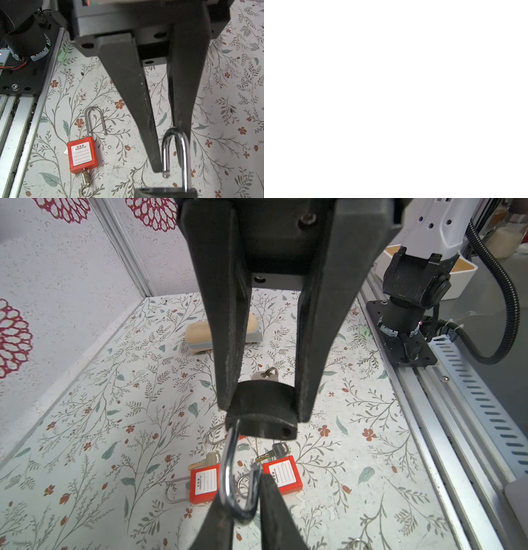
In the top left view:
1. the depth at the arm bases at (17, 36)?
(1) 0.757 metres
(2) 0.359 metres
(2)
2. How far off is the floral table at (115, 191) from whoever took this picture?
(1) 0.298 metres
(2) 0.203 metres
(1)
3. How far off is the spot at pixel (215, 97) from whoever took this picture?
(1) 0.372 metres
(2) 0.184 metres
(1)
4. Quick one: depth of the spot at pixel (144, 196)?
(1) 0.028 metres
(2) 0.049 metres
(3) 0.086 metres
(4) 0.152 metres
(3)
